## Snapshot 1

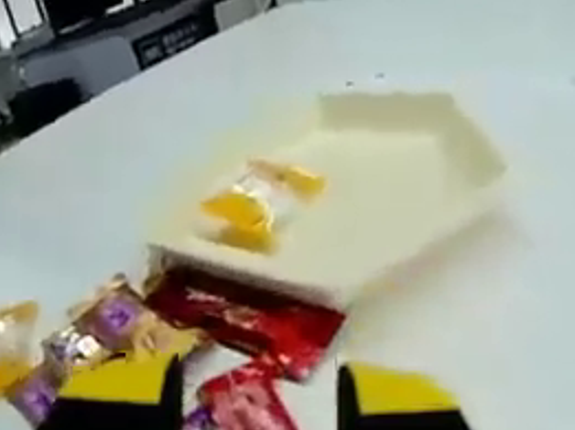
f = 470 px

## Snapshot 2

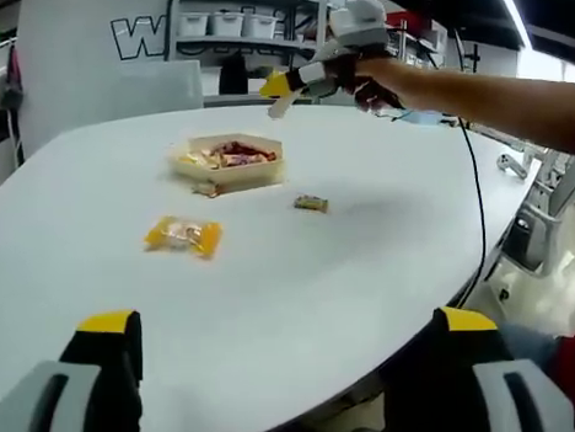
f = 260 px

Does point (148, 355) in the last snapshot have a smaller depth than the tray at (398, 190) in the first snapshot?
yep
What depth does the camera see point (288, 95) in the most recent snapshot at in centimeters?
31
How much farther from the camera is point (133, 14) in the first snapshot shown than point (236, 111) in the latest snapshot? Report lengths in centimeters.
132
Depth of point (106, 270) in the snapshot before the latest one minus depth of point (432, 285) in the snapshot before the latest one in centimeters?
8
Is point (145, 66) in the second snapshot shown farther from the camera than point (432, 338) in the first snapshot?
yep
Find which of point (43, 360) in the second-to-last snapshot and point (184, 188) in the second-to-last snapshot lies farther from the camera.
point (184, 188) in the second-to-last snapshot
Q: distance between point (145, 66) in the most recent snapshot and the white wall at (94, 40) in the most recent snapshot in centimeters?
159
